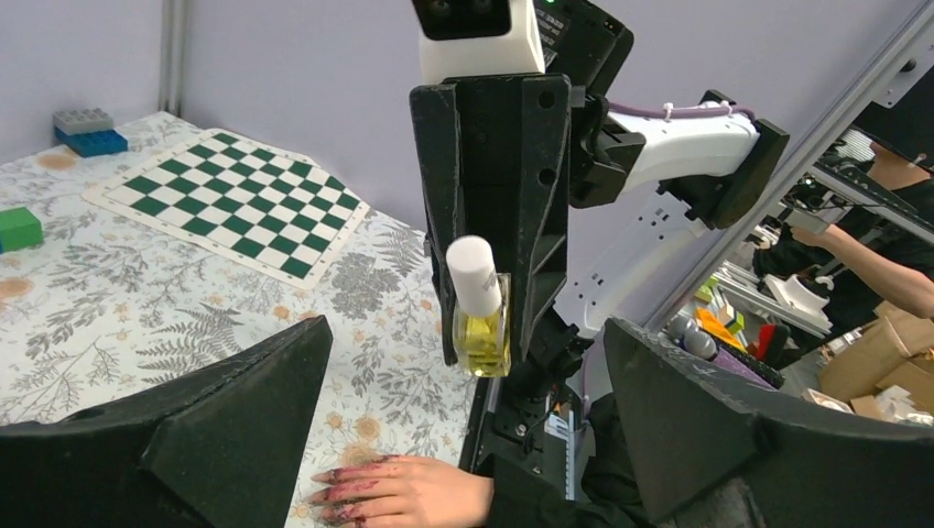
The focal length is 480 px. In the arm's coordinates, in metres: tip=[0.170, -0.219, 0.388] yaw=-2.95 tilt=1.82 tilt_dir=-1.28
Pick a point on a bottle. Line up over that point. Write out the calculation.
Bottle: pixel (481, 325)
Spot straight below the gripper: below the picture
Error right in the picture ≈ 0.013 m
Error up in the picture ≈ 0.022 m
Picture right, in the arm's axes = (cos(yaw), sin(yaw)) = (cos(-2.95), sin(-2.95)) = (-0.982, -0.190)
Picture up, in the arm's axes = (-sin(yaw), cos(yaw)) = (0.190, -0.982)
Move = error right × picture right + error up × picture up = 0.013 × (-0.982, -0.190) + 0.022 × (0.190, -0.982) = (-0.009, -0.024) m
Goal = tip + move = (0.170, -0.219) + (-0.009, -0.024) = (0.161, -0.243) m
Distance to move = √((-0.009)² + (-0.024)²) = 0.026 m
Already lined up (within 0.02 m)? 0.026 ≥ 0.02, so no
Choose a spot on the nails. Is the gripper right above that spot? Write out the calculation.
Nails: pixel (317, 497)
Spot straight below the gripper: below the picture
Error right in the picture ≈ -0.006 m
Error up in the picture ≈ 0.136 m
Picture right, in the arm's axes = (cos(yaw), sin(yaw)) = (cos(-2.95), sin(-2.95)) = (-0.982, -0.190)
Picture up, in the arm's axes = (-sin(yaw), cos(yaw)) = (0.190, -0.982)
Move = error right × picture right + error up × picture up = -0.006 × (-0.982, -0.190) + 0.136 × (0.190, -0.982) = (0.032, -0.132) m
Goal = tip + move = (0.170, -0.219) + (0.032, -0.132) = (0.202, -0.351) m
Distance to move = √(0.032² + (-0.132)²) = 0.136 m
Lined up (within 0.02 m)? 0.136 ≥ 0.02, so no
